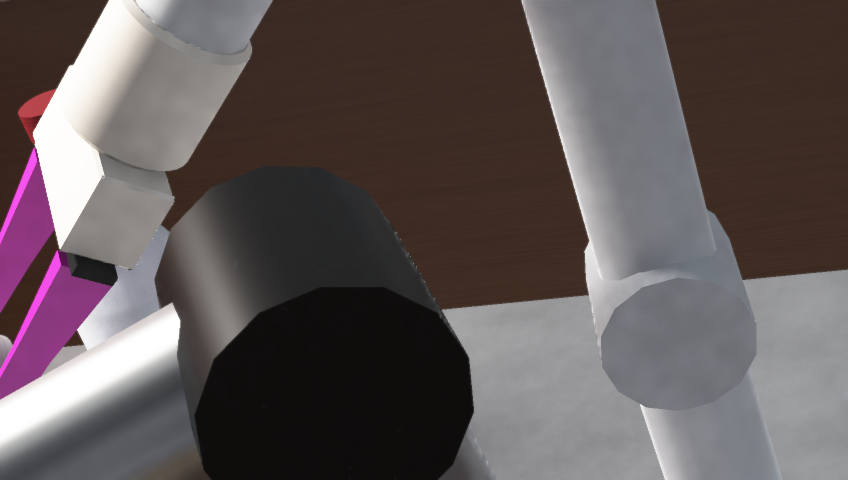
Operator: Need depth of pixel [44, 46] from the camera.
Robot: Estimated at 4.705 m.
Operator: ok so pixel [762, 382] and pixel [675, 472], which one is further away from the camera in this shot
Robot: Pixel [762, 382], by depth.
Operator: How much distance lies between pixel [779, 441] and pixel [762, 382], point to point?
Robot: That's roughly 0.059 m.
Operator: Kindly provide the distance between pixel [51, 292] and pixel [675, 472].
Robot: Roughly 0.306 m in a straight line.
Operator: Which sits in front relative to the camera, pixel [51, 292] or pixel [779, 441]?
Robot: I'd say pixel [51, 292].
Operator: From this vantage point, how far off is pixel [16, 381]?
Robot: Approximately 0.858 m.
